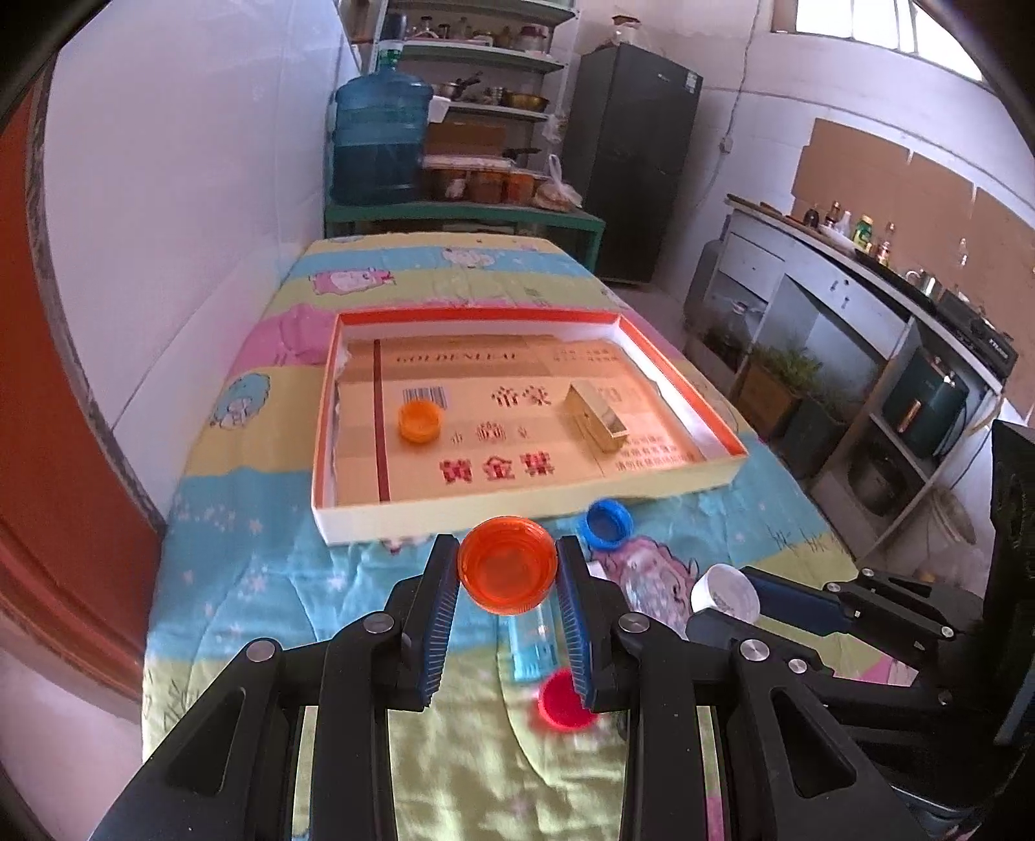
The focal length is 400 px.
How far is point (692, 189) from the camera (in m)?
1.858
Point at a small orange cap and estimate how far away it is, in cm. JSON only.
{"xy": [419, 421], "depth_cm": 27.1}
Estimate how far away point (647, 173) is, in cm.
174.3
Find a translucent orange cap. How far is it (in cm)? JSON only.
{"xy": [506, 565], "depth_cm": 12.2}
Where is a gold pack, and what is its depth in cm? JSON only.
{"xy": [597, 418], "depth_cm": 29.1}
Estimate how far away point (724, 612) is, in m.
0.127
